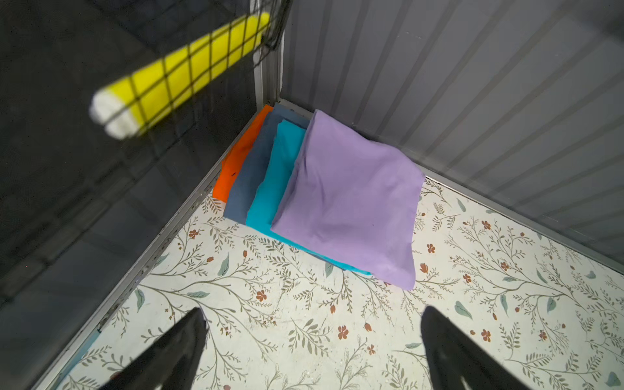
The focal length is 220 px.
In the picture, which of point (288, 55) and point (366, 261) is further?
point (288, 55)

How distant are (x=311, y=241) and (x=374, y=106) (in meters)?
0.311

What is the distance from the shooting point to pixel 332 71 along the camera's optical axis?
1.424ft

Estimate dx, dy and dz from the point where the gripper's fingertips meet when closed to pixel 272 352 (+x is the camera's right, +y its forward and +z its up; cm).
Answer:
(-5.2, 19.8, -14.5)

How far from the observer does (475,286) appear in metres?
0.380

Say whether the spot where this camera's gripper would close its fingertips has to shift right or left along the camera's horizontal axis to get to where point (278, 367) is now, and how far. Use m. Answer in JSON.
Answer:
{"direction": "left", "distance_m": 0.043}

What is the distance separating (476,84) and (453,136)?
0.332ft

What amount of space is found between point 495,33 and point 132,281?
1.947 ft

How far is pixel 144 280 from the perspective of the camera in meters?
0.302

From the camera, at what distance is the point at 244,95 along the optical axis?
1.488 feet

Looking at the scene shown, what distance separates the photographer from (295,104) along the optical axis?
1.747ft

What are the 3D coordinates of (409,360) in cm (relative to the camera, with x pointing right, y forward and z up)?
(14.0, 31.4, -22.3)

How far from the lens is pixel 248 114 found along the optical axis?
1.642 feet

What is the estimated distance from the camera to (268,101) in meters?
0.520

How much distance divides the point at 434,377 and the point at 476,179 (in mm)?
513

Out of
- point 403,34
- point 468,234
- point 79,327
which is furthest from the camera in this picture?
point 468,234

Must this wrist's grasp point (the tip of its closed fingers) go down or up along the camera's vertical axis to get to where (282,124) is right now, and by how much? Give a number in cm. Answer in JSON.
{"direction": "up", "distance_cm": 15.5}

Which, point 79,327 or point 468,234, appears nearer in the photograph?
point 79,327

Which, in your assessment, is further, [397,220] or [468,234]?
[468,234]

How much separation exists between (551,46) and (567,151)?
0.181 metres

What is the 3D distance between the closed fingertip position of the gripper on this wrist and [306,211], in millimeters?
198

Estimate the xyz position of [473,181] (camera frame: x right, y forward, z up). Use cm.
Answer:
(35.9, 48.9, 2.9)

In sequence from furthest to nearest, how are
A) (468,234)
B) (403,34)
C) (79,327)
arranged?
1. (468,234)
2. (403,34)
3. (79,327)

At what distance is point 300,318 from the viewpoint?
0.315 m

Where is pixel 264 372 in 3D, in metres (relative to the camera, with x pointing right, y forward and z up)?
(-0.062, 0.281, -0.213)

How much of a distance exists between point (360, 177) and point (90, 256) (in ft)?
1.218

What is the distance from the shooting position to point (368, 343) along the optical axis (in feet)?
1.036
